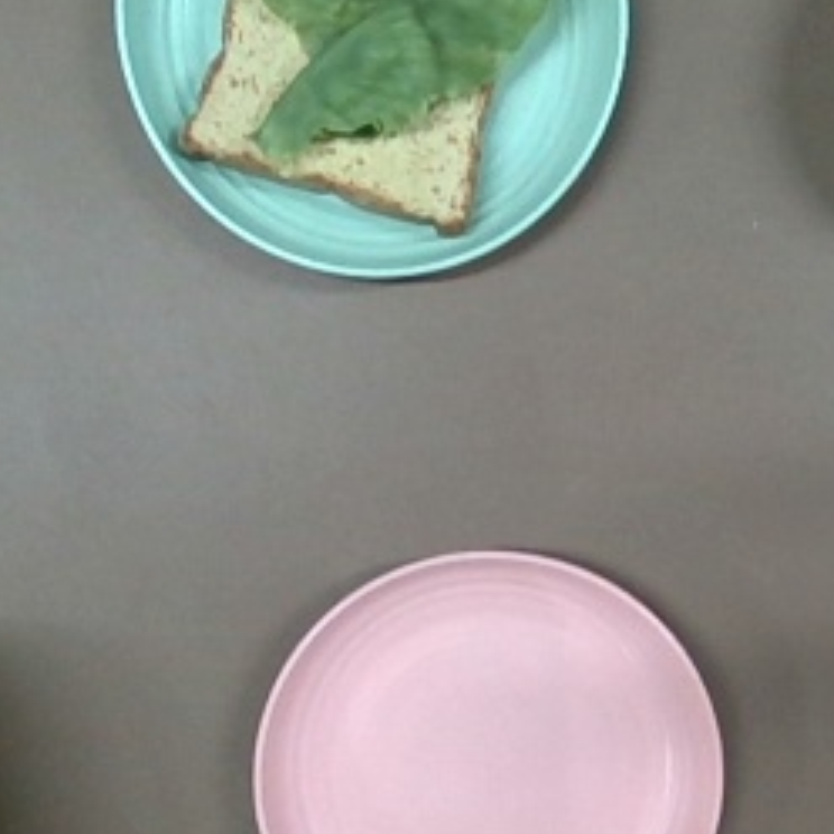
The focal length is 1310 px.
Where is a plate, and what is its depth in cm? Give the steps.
Position in the image: (556, 99)
Opposite edges: (116, 25), (627, 25)
Apparent size = 627 - 116 = 511 px
Physical size ≈ 19.9 cm
Depth = focal length × physical size / apparent size = 1310 × 19.9 / 511 = 51.0 cm
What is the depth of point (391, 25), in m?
0.490
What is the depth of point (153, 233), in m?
0.532
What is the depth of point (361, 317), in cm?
54.2
